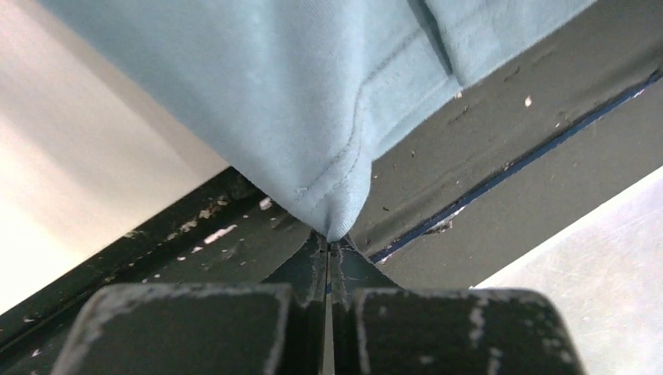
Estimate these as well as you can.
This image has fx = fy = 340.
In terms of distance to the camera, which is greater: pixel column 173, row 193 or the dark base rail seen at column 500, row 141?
The dark base rail seen at column 500, row 141, it's more distant.

